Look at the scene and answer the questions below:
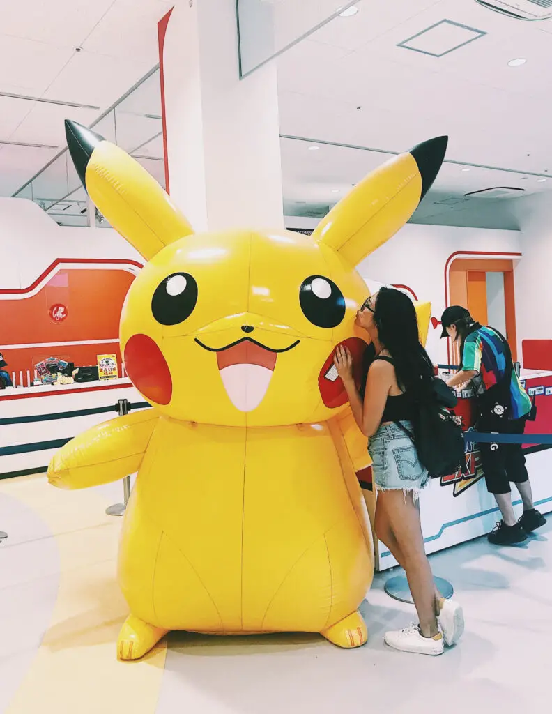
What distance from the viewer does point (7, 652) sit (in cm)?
262

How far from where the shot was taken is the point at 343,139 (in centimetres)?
702

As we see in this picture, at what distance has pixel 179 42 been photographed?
368 centimetres

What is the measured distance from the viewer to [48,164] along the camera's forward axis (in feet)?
25.0

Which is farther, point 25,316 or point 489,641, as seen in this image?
point 25,316

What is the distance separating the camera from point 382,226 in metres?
2.62

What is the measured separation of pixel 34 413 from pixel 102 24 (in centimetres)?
335

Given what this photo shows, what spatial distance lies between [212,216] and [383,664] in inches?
92.4

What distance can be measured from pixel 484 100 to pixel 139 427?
4.97 metres

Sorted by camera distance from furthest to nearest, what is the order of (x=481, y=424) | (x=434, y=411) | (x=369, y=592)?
(x=481, y=424) > (x=369, y=592) > (x=434, y=411)

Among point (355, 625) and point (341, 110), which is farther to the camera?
point (341, 110)

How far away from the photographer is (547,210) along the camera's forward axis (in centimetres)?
1105

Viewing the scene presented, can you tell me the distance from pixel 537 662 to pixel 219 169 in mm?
2787

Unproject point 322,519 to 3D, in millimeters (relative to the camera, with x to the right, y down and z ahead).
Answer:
(181, 632, 2471)

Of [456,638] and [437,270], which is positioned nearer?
[456,638]

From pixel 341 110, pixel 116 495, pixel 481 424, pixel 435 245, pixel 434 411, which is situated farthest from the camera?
pixel 435 245

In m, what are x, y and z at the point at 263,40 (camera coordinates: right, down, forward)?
(-0.07, -1.81, 3.63)

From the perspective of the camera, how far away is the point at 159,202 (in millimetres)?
2619

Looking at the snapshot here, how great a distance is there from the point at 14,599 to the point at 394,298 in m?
2.38

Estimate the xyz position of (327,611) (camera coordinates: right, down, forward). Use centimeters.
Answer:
(20, 100, 248)

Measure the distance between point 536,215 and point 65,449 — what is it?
417 inches

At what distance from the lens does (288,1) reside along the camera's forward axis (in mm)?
3525

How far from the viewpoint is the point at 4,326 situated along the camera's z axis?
676 cm
